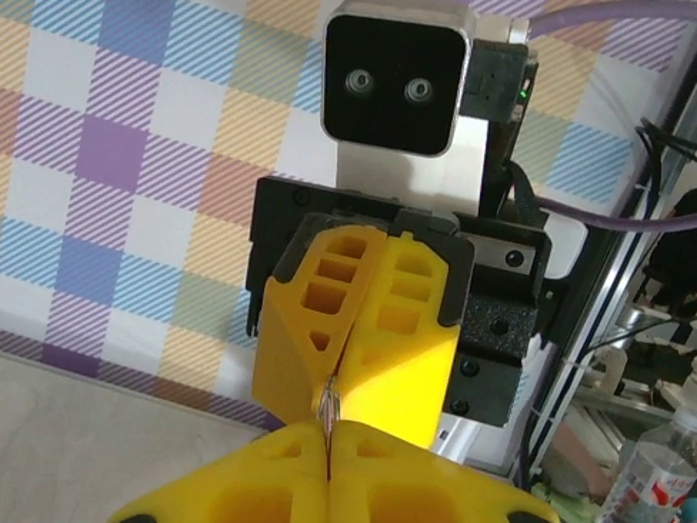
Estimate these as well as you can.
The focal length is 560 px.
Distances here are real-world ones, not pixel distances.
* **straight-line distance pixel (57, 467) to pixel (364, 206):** 58 centimetres
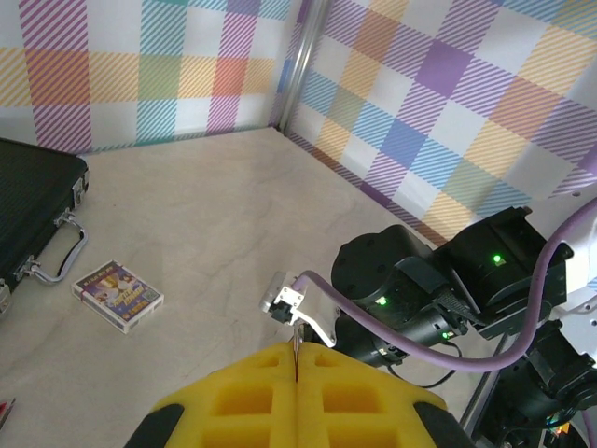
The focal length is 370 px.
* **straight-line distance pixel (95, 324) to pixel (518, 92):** 78 centimetres
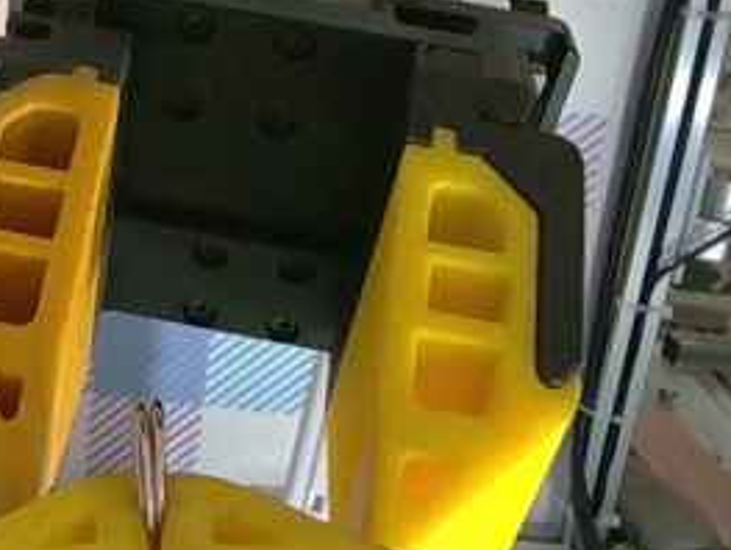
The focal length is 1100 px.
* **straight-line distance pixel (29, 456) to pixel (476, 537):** 5 centimetres
